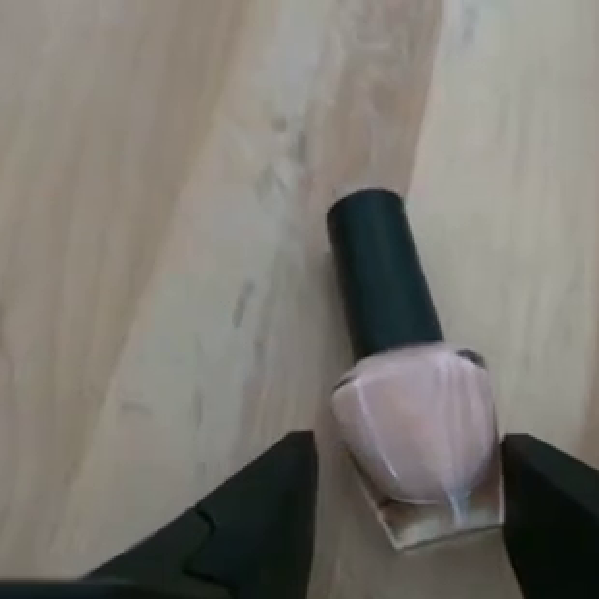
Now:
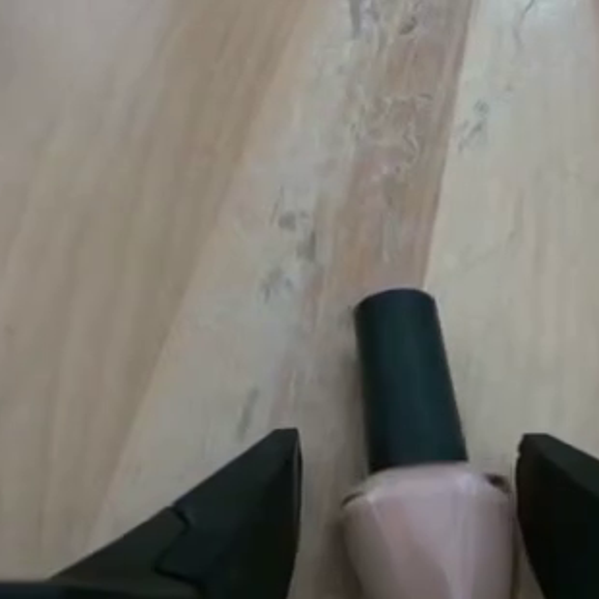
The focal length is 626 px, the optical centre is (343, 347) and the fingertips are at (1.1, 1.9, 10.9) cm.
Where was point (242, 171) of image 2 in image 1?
[233, 76]
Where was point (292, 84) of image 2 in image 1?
out of view
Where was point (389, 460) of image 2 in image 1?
[372, 347]
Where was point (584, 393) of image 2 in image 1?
[558, 287]
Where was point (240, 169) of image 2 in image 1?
[231, 74]
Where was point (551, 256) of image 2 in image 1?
[532, 158]
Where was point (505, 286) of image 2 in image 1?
[487, 186]
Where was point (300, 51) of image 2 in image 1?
out of view
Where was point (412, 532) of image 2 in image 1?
[398, 409]
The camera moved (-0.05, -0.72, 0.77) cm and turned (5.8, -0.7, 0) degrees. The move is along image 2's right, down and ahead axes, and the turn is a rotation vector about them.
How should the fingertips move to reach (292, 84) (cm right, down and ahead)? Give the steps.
Match in image 1: out of view, so can't triangulate
Depth ≈ 13.3 cm
Right of the camera = (x - centre x) · depth / focal length = (292 - 343) · 13.3 / 626 = -1.1 cm
Down from the camera = (y - centre y) · depth / focal length = (84 - 347) · 13.3 / 626 = -5.6 cm
From the fingertips = (right, down, depth) - fingertips = (-1.1, -5.6, 13.3) - (1.1, 1.9, 10.9) = (-2.2, -7.5, 2.4) cm
Between the fingers? no
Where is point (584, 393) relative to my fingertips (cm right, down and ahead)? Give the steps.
Match in image 1: (558, 287)
Lens distortion: small
Corrected for the turn = (558, 287) rotated by (-5.8, 0.7, 0) degrees = (566, 350)
Shift in y = 350 - 393 = -43 px
Pixels from centre = 350 - 347 = 3 px
Depth = (focal length · move down - pixels from centre · move ahead) / shift = (626 · (-0.72) - 3 · 0.77) / (-43) = (-450.72 - 2.31) / (-43) = -453.03 / (-43) = 10.5 cm
Right of the camera = (x - centre x) · depth / focal length = (584 - 343) · 10.5 / 626 = 4.0 cm
Down from the camera = (y - centre y) · depth / focal length = (393 - 347) · 10.5 / 626 = 0.8 cm
From the fingertips = (right, down, depth) - fingertips = (4.0, 0.8, 10.5) - (1.1, 1.9, 10.9) = (2.9, -1.1, -0.4) cm
Between the fingers? maybe
